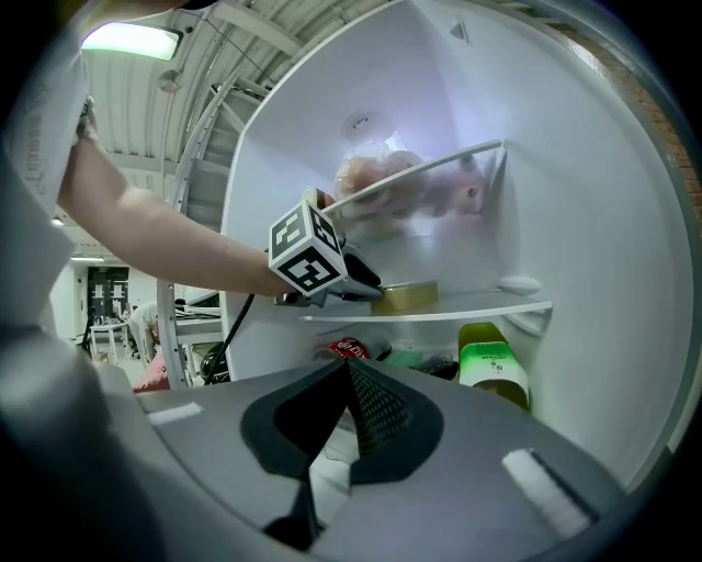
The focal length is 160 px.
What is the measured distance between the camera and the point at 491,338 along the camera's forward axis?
0.232 m

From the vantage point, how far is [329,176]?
46.0 centimetres

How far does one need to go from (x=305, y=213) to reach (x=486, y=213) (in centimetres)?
40.8

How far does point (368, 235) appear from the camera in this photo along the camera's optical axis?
479 mm

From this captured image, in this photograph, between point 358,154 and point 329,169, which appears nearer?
point 358,154

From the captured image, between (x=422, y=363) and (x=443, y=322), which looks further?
(x=443, y=322)

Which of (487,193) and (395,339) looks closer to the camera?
(487,193)

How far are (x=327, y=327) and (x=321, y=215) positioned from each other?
284mm

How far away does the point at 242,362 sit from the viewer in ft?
0.784

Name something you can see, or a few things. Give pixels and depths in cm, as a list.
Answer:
- green bottle (491, 368): 14.5 cm
- red can (349, 349): 33.4 cm

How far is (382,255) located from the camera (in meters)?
0.533

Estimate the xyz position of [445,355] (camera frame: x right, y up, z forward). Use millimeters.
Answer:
(215, -171, 317)

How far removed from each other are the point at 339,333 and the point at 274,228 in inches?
12.68

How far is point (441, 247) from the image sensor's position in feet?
1.391

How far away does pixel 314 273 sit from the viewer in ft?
0.625

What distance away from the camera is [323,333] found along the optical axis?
390 millimetres

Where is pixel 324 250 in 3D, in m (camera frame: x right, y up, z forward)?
(-0.026, 0.029, 0.171)

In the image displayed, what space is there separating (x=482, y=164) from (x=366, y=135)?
0.271 meters
